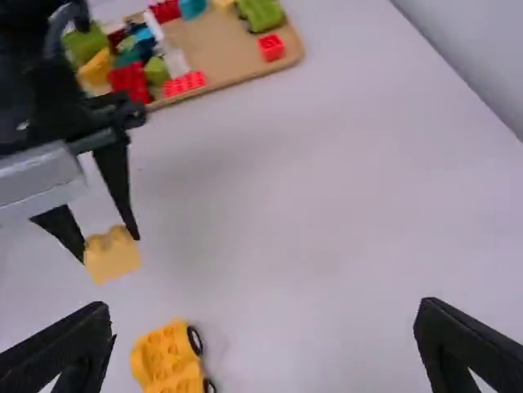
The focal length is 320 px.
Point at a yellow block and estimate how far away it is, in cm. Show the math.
Pixel: (113, 255)
Endpoints: (101, 233), (120, 276)
Apparent size = √((120 - 101)² + (276 - 233)²) = 47 px
Actual size ≈ 3.2 cm
Depth = focal length · actual size / apparent size = 320 · 3.2 / 47 = 21.8 cm
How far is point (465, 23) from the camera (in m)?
0.421
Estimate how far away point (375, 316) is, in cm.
29.6
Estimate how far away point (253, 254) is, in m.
0.345
